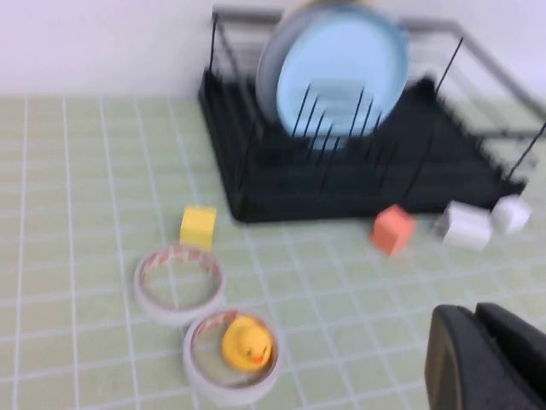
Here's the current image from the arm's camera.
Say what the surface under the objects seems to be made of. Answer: It seems to be made of pale tiles with light grout lines.
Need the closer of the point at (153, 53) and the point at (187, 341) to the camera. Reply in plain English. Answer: Looking at the point at (153, 53) and the point at (187, 341), the camera sits closer to the point at (187, 341).
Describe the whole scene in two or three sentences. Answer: A pale tiled surface holds a black dish rack with round plates standing in it. In front of the rack are two white rings, one with a yellow object inside it, along with a yellow block, a reddish-orange block and a couple of white objects. Part of a dark gripper shows at the lower right corner.
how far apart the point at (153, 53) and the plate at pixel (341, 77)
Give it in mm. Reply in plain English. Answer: A string stretched from the point at (153, 53) to the plate at pixel (341, 77) would measure 274 millimetres.
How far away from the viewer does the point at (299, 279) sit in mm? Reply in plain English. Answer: Seen from the camera, the point at (299, 279) lies at a depth of 577 millimetres.
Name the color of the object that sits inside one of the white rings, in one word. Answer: Yellow
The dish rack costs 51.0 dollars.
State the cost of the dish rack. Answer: 51.0 dollars
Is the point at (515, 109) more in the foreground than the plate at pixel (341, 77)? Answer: No.
